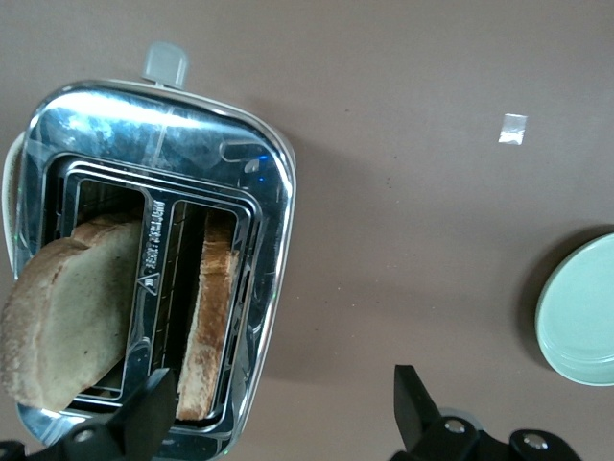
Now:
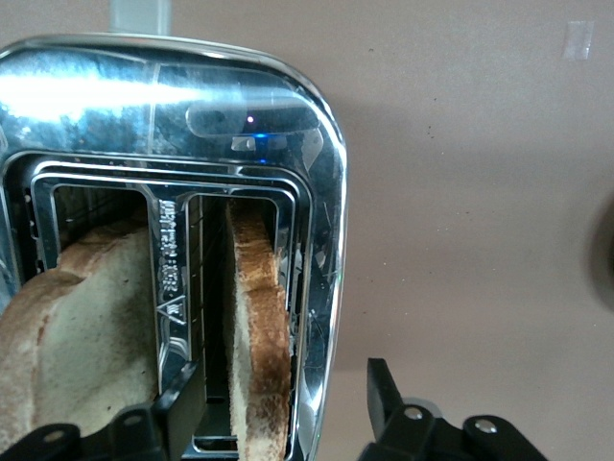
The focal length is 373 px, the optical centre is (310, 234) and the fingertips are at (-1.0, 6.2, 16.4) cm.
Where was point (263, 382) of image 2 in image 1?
[203, 337]
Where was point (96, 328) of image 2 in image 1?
[90, 287]
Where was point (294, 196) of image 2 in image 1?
[250, 212]
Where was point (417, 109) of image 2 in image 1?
[380, 162]
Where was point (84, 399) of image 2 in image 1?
[71, 337]
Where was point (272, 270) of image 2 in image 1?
[227, 263]
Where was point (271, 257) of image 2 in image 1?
[228, 254]
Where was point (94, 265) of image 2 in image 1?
[98, 239]
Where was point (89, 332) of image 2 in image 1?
[85, 288]
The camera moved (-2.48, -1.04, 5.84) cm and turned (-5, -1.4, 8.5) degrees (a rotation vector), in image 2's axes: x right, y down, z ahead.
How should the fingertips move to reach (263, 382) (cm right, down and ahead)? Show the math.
Same point in image 1: (203, 337)
Lens distortion: small
Without the rotation = (203, 337) rotated by (5, 1.4, -8.5) degrees = (228, 316)
Disparity in y = 316 - 382 = -66 px
Pixels from centre = 316 - 234 = 82 px
Depth = (focal length × move down - pixels from centre × move ahead) / disparity = (373 × (-1.04) - 82 × 5.84) / (-66) = (-387.92 - 478.88) / (-66) = -866.8 / (-66) = 13.1 cm
Right of the camera = (x - centre x) × depth / focal length = (263 - 310) × 13.1 / 373 = -1.7 cm
Down from the camera = (y - centre y) × depth / focal length = (382 - 234) × 13.1 / 373 = 5.2 cm
From the fingertips = (right, down, depth) - fingertips = (-1.7, 5.2, 13.1) - (-1.0, 6.2, 16.4) = (-0.7, -1.0, -3.3) cm
Between the fingers? maybe
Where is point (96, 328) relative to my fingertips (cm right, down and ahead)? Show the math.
Same point in image 1: (90, 287)
Lens distortion: small
Without the rotation = (90, 287) rotated by (5, 1.4, -8.5) degrees = (112, 284)
Disparity in y = 284 - 328 = -44 px
Pixels from centre = 284 - 234 = 50 px
Depth = (focal length × move down - pixels from centre × move ahead) / disparity = (373 × (-1.04) - 50 × 5.84) / (-44) = (-387.92 - 292) / (-44) = -679.92 / (-44) = 15.5 cm
Right of the camera = (x - centre x) × depth / focal length = (96 - 310) × 15.5 / 373 = -8.9 cm
Down from the camera = (y - centre y) × depth / focal length = (328 - 234) × 15.5 / 373 = 3.9 cm
From the fingertips = (right, down, depth) - fingertips = (-8.9, 3.9, 15.5) - (-1.0, 6.2, 16.4) = (-7.9, -2.3, -0.9) cm
Between the fingers? no
